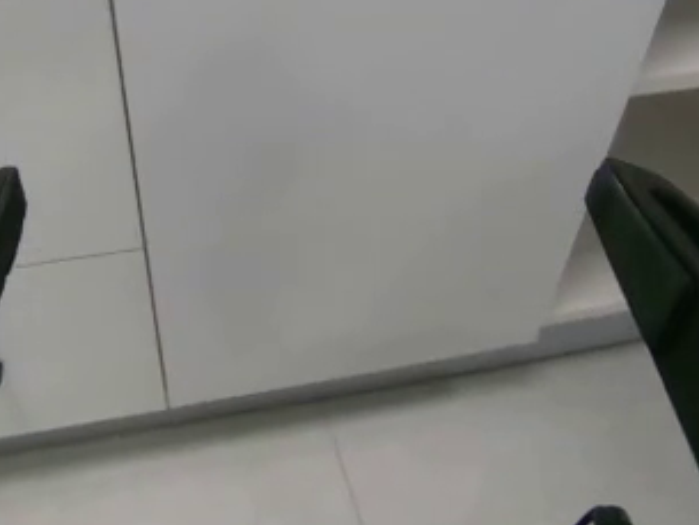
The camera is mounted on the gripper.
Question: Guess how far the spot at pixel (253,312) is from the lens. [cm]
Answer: Around 65.0cm.

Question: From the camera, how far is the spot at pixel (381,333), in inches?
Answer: Around 28.3in.

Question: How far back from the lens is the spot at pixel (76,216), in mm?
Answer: Around 532mm.

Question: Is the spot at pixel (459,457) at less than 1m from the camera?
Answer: Yes.

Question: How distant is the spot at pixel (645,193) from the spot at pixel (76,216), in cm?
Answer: Around 47.7cm.

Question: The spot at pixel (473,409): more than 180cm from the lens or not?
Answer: No.

